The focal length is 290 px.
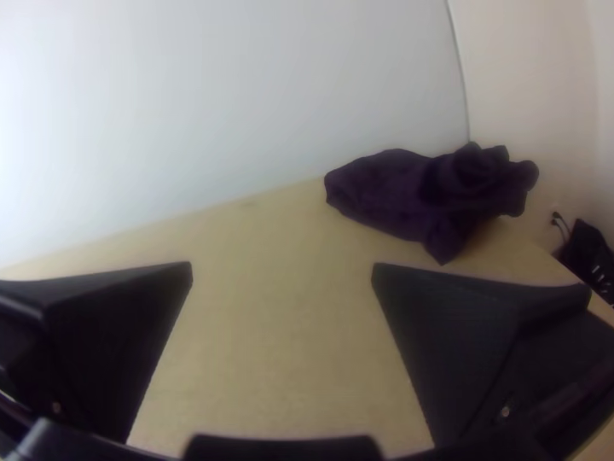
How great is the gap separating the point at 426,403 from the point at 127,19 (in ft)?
2.471

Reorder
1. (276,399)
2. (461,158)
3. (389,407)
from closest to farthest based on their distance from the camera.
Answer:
(389,407) < (276,399) < (461,158)

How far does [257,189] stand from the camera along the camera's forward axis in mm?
665

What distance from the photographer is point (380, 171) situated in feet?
1.331

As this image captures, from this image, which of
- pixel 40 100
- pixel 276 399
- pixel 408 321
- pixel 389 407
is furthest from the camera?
pixel 40 100

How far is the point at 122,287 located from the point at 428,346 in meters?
0.085

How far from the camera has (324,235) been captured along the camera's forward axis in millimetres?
381

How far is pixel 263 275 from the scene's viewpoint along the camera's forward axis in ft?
1.097

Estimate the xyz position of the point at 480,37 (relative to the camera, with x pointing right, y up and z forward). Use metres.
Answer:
(0.455, 0.462, 0.523)

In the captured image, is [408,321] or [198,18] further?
[198,18]

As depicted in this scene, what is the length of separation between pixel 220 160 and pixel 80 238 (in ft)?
1.559

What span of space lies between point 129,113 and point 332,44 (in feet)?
1.583

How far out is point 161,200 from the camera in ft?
2.084

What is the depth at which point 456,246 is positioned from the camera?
0.254m

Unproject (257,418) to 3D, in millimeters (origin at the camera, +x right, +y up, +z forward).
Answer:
(-33, -140, 181)

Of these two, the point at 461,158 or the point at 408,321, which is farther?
the point at 461,158

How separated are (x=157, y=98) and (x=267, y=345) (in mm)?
559

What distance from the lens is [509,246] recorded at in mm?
262

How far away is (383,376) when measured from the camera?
0.193m

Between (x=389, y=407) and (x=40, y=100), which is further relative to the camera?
(x=40, y=100)

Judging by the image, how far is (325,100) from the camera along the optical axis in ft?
1.974

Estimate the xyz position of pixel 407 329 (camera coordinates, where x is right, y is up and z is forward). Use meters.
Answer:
(0.033, -0.033, 0.088)

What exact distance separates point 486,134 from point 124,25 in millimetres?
945
